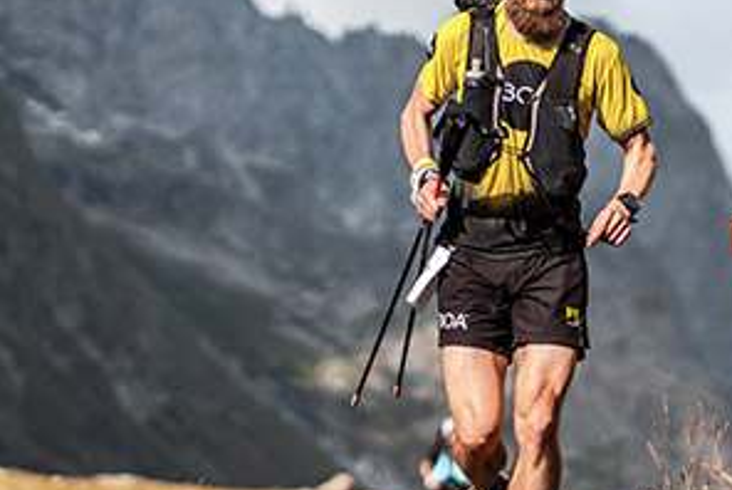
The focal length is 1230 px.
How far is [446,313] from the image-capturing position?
603 centimetres

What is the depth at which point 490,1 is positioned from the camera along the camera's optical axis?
6.12m

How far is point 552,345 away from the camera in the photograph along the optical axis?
5856 millimetres

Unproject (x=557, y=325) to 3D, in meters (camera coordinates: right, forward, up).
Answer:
(0.92, 5.85, -0.38)

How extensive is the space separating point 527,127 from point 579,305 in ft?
2.95

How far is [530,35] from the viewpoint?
6008 mm

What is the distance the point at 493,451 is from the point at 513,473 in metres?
0.14

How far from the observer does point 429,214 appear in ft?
19.4

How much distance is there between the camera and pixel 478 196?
604 centimetres

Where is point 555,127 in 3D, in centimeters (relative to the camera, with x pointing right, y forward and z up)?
(92, 590, 57)

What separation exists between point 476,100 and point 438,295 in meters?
1.03

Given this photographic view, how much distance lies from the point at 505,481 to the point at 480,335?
0.79 metres

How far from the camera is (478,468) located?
239 inches

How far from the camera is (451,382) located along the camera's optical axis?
240 inches

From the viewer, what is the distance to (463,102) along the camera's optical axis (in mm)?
5951

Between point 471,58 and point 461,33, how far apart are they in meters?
0.17

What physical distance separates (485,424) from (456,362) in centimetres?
38

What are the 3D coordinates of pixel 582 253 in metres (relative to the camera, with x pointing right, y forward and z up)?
(1.08, 6.06, -0.04)
